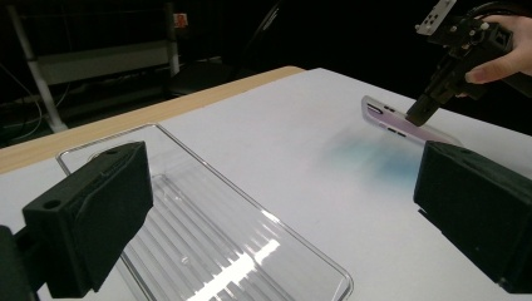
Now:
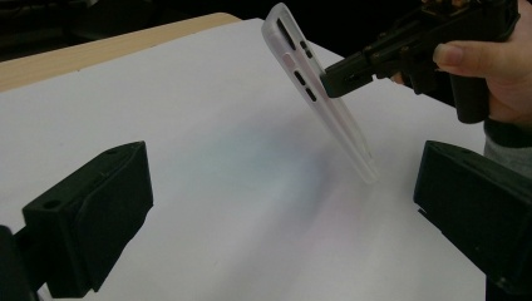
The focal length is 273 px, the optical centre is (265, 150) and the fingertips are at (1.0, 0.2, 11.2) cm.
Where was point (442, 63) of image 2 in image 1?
[474, 81]
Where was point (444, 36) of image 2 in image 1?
[467, 68]
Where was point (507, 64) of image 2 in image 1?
[515, 64]
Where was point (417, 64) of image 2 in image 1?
[460, 87]
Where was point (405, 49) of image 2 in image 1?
[447, 83]
